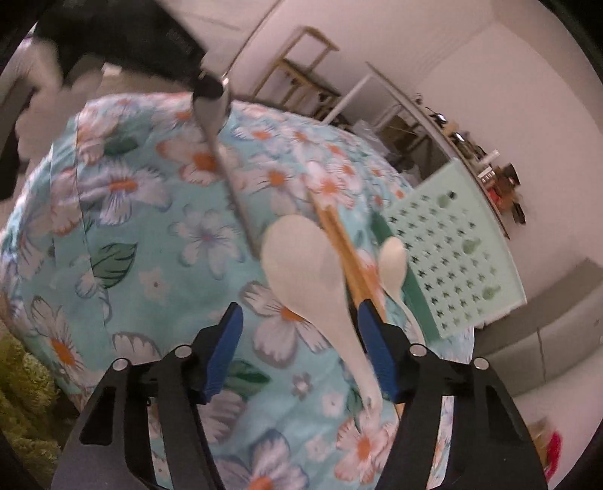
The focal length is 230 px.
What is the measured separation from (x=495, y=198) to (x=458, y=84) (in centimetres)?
151.8

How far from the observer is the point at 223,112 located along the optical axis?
0.18m

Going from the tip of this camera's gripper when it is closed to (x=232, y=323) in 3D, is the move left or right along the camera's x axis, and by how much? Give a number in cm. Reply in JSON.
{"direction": "left", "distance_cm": 3.0}

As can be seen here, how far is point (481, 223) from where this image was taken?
0.19 metres

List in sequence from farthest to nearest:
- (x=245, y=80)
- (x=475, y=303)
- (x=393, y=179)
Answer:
(x=245, y=80)
(x=393, y=179)
(x=475, y=303)

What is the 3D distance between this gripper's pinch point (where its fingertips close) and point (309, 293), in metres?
0.04

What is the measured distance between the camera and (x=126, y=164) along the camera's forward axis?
12.5 centimetres

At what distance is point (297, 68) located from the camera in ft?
3.77

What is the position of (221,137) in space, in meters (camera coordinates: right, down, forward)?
(-0.073, -0.106, 0.194)

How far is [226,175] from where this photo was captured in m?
0.18

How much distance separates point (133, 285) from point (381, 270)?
22.6 cm

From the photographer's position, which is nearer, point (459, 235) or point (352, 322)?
point (352, 322)

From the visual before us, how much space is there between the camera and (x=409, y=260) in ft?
0.84

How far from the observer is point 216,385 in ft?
0.22

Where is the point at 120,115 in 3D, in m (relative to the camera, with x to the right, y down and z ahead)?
(-0.160, -0.120, 0.134)

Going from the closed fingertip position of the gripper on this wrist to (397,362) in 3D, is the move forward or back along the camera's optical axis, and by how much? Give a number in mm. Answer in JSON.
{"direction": "back", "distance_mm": 59}

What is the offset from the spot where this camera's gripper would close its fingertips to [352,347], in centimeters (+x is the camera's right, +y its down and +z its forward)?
(4.1, 4.0, 3.8)

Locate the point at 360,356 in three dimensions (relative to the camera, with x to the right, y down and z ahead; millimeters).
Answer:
(50, 86, 167)

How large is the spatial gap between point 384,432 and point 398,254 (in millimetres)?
191

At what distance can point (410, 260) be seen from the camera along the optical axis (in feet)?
0.84

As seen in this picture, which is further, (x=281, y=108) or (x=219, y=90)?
(x=281, y=108)

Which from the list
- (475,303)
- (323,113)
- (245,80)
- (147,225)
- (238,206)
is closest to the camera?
(147,225)

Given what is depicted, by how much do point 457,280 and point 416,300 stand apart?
0.06 metres

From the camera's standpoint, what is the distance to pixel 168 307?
0.10 metres

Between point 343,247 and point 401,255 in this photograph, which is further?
point 401,255

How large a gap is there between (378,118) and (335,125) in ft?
2.69

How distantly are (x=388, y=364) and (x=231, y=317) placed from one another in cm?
6.7
